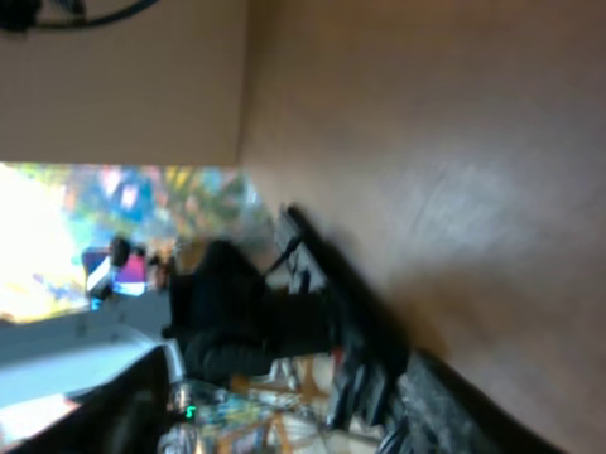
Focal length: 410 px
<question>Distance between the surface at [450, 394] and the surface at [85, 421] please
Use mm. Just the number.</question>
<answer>59</answer>
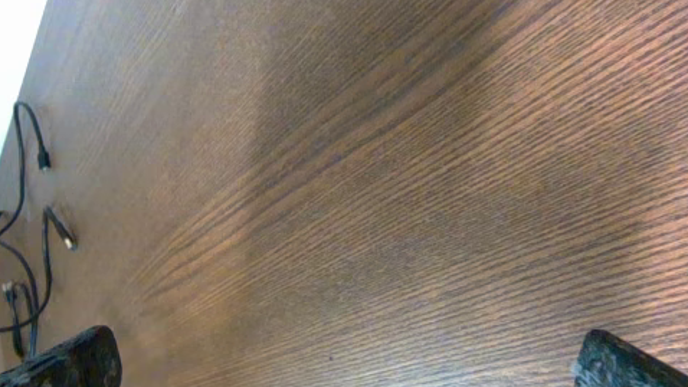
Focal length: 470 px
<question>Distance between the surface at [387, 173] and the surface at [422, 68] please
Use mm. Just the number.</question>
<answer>46</answer>
